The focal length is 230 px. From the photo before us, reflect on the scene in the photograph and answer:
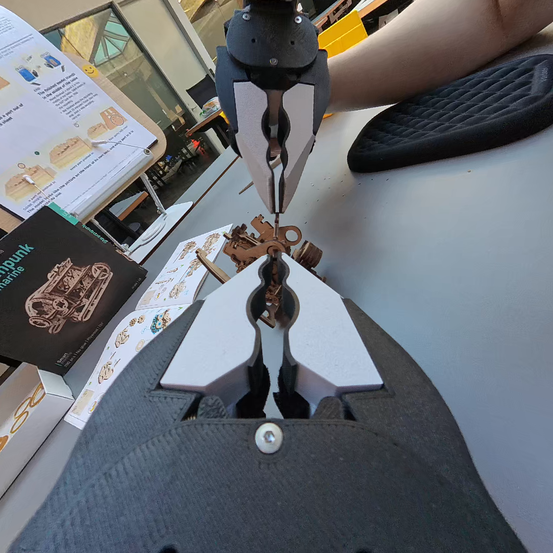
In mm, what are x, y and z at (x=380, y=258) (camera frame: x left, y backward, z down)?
(-85, -189, -14)

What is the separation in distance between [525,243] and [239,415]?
0.215m

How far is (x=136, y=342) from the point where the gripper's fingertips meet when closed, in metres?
0.243

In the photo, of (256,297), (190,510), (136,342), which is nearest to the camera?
(190,510)

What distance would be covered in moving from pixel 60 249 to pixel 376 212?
431 millimetres

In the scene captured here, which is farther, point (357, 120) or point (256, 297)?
point (357, 120)

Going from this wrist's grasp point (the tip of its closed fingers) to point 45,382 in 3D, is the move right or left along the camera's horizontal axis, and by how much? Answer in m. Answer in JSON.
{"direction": "left", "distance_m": 0.302}

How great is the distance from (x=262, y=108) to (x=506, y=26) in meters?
0.286

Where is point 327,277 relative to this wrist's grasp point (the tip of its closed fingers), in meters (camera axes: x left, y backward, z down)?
(-0.046, -0.054, 0.015)

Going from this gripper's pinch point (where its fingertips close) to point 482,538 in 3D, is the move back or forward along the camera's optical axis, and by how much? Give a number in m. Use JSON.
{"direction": "back", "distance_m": 0.115}

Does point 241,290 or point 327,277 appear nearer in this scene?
point 241,290

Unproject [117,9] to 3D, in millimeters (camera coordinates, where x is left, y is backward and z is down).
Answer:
(2304, -3359, -3872)

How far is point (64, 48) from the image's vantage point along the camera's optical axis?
3.256 metres

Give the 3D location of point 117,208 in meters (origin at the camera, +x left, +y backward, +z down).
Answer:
(1.231, -1.802, -0.531)

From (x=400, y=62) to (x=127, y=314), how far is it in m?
0.502

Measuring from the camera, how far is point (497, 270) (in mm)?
140

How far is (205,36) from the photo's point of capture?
14.312 ft

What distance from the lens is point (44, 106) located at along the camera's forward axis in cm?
41.4

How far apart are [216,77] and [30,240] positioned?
1.111ft

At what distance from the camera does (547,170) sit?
16.3 centimetres

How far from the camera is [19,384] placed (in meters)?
0.368

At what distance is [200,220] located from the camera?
480 mm

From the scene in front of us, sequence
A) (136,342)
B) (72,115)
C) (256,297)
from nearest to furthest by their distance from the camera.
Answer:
(256,297), (136,342), (72,115)

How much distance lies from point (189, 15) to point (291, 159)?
639.4cm

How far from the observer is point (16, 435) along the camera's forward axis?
254 millimetres

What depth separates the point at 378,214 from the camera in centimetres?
22.2

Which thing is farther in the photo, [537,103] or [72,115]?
[72,115]
